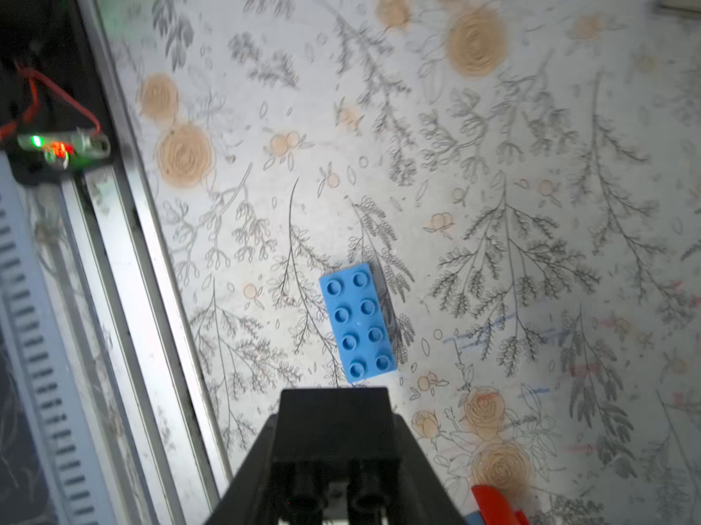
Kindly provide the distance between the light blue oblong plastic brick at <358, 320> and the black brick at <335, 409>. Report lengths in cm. 9.9cm
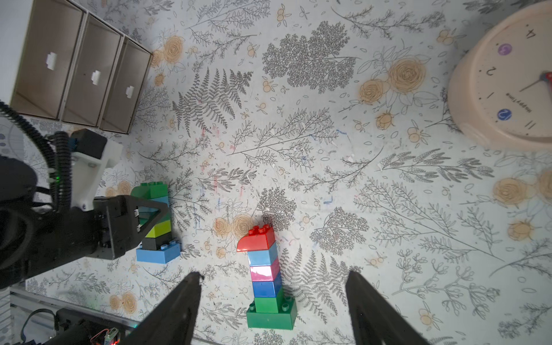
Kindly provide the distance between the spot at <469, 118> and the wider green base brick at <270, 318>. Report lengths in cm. 31.1cm
